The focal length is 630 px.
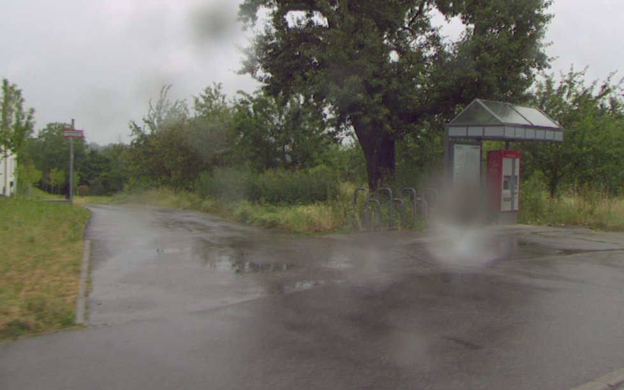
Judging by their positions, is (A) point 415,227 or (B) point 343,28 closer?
(A) point 415,227

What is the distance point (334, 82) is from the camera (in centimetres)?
1572

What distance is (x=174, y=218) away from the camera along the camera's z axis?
14.5 metres

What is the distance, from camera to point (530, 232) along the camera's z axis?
1401 cm

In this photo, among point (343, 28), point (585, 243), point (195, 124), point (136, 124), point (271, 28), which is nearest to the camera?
point (585, 243)

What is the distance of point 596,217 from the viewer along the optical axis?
17778 millimetres

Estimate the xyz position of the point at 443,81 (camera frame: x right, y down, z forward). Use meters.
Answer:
(3.42, -2.86, 16.53)

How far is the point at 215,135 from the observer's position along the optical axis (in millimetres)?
34560

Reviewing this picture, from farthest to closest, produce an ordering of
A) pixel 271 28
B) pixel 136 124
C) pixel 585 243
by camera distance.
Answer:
pixel 136 124 → pixel 271 28 → pixel 585 243

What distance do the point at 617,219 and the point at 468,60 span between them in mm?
6257

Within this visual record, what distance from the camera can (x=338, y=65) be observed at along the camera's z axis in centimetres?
1603

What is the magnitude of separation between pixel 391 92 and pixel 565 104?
1210 cm

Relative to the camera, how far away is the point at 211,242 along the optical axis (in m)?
10.5

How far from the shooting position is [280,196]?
16553mm

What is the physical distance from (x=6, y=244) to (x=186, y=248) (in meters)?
2.59

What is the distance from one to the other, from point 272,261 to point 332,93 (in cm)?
723

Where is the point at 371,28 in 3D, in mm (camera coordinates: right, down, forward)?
(1554, -4206, 16512)

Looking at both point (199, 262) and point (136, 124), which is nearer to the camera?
point (199, 262)

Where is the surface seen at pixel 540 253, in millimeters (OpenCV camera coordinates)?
(3755, 926, 10626)

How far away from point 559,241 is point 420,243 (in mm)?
3092

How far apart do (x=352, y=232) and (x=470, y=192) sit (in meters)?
4.59

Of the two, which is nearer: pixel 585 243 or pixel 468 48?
pixel 585 243

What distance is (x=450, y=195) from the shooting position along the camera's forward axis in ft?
51.8
